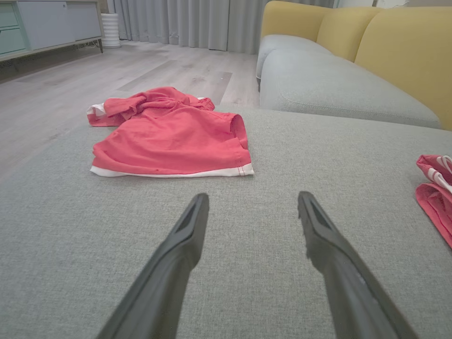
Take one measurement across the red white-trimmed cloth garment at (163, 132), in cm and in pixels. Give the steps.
Actual span ≈ 17.6 cm
Endpoints: (110, 134), (245, 130)
Apparent span = √((245 − 110)² + (134 − 130)²) = 135 px
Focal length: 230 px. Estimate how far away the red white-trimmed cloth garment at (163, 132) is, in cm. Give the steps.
Distance = focal length × actual span / apparent span = 230 × 17.6 / 135 = 30.0 cm
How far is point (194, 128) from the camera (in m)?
0.318
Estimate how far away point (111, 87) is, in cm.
161.6
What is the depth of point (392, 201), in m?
0.263
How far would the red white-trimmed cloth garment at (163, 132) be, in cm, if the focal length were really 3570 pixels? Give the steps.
Distance = focal length × actual span / apparent span = 3570 × 17.6 / 135 = 465.4 cm
